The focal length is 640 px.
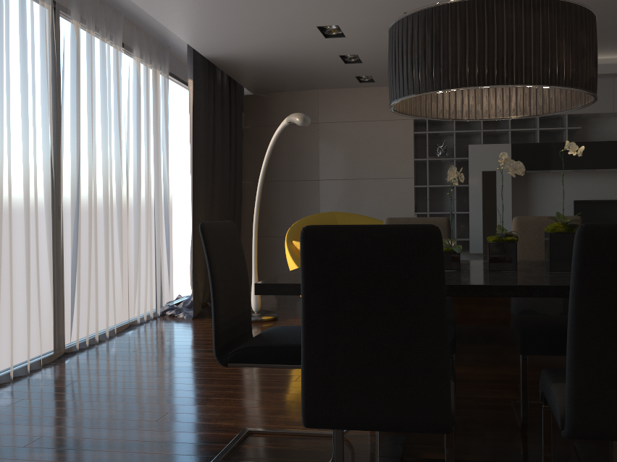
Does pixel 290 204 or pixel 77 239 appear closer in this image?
pixel 77 239

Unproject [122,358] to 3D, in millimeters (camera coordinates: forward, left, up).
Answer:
(4566, 1282, -882)

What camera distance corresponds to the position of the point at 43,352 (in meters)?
4.38

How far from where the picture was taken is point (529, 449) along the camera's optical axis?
2424mm

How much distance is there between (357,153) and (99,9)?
3.47 meters

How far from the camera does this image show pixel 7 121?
396 centimetres

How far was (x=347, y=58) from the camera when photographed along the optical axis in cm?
624

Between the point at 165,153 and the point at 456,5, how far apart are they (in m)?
4.76

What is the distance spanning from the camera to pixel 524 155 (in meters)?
7.19

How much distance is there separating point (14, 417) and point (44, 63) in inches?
89.0

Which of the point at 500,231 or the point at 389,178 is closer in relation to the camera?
the point at 500,231

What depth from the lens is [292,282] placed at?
2187mm

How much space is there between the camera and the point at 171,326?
5.80 meters

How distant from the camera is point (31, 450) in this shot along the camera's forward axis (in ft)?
9.31

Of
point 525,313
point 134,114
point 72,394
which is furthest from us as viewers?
point 134,114

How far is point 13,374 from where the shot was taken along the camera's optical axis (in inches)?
160

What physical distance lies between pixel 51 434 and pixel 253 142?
5.49 metres

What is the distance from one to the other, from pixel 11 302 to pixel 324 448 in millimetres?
2278

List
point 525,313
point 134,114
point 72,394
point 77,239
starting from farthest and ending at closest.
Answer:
point 134,114 > point 77,239 > point 72,394 > point 525,313

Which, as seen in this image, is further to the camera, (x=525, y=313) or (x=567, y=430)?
(x=525, y=313)

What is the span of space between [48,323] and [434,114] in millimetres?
3021

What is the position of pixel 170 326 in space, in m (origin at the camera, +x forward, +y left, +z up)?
(5.80, 1.22, -0.85)

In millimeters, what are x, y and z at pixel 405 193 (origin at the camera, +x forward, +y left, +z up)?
(7526, -1164, 450)
